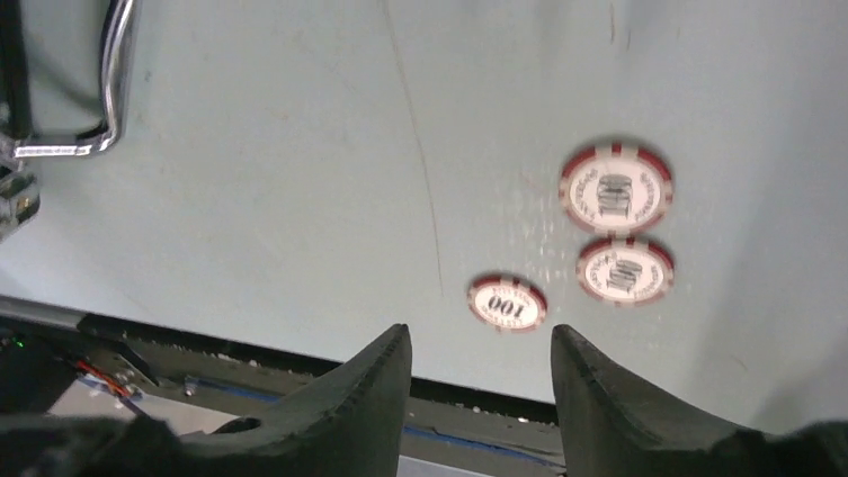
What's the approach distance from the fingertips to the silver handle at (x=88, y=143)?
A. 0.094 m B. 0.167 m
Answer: A
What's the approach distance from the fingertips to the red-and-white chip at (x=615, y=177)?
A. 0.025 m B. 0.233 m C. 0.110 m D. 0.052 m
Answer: D
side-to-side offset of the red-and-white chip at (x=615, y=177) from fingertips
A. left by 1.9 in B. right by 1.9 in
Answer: B
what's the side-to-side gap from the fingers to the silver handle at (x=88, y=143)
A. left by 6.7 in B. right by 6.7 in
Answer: A
